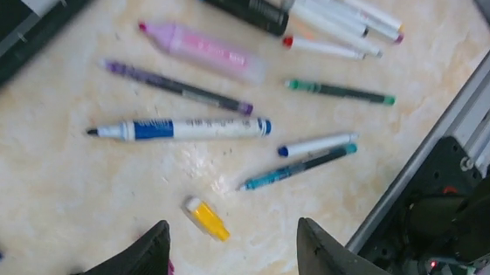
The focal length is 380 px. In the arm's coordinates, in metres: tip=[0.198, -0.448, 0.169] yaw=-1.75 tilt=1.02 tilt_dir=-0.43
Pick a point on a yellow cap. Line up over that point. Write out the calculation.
Yellow cap: pixel (208, 218)
Where the gripper would land: (163, 222)
Gap right in the image ≈ 0.032 m
Gap up in the image ≈ 0.004 m
Image right, in the arm's axes = (cos(yaw), sin(yaw)) = (cos(-1.75), sin(-1.75)) = (-0.178, -0.984)
Image up, in the arm's axes = (-sin(yaw), cos(yaw)) = (0.984, -0.178)
Move = gap right × image right + gap up × image up = 0.032 × (-0.178, -0.984) + 0.004 × (0.984, -0.178) = (-0.002, -0.032) m
New position = tip + move = (0.198, -0.448) + (-0.002, -0.032) = (0.196, -0.480) m
Distance to move = √((-0.002)² + (-0.032)²) = 0.032 m
Already lined up (within 0.02 m)? 0.032 ≥ 0.02, so no
